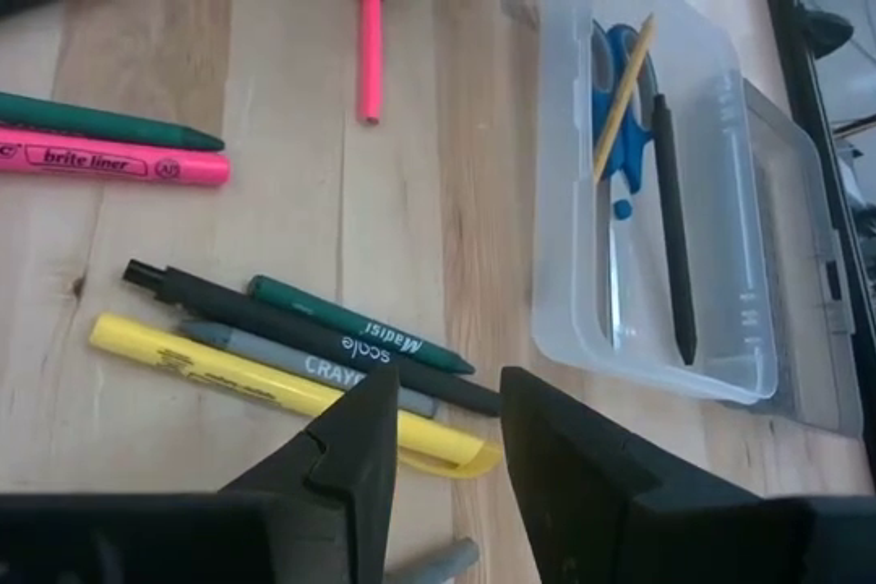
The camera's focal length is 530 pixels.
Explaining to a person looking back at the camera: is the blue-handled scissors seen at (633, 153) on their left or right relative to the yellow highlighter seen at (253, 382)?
left

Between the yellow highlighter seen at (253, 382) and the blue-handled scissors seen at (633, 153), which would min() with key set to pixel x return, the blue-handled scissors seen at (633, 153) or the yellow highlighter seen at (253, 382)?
the yellow highlighter

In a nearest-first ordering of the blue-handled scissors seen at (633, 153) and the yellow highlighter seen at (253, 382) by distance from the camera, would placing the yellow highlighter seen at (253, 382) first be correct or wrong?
correct

